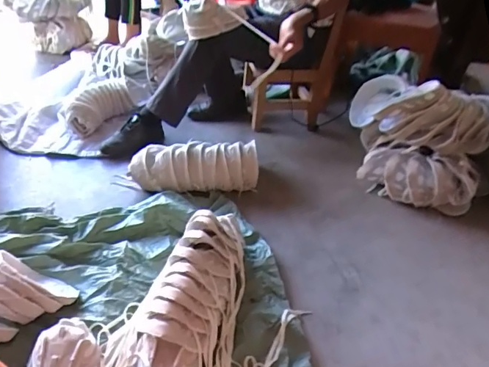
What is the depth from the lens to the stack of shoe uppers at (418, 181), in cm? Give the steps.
Edge pixels: (363, 161), (477, 190)
True size across the view ≈ 36.2 cm
Apparent size = √((477 − 363)² + (190 − 161)²) = 118 px
Focal length ≈ 420 px
Distance from the camera = focal length × true size ÷ apparent size = 420 × 36.2 ÷ 118 = 128.8 cm
